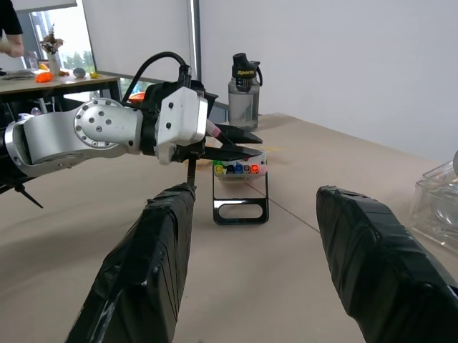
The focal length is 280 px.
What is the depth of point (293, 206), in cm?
41.7
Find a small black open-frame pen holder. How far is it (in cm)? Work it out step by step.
Position in the image: (234, 201)
Edge pixels: (212, 198), (267, 197)
Apparent size = sqrt((267 - 212)^2 + (198 - 197)^2) = 55 px
Actual size ≈ 7.5 cm
Distance from the camera = focal length * actual size / apparent size = 280 * 7.5 / 55 = 38.2 cm
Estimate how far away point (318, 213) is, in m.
0.100
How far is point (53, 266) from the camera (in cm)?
32.1
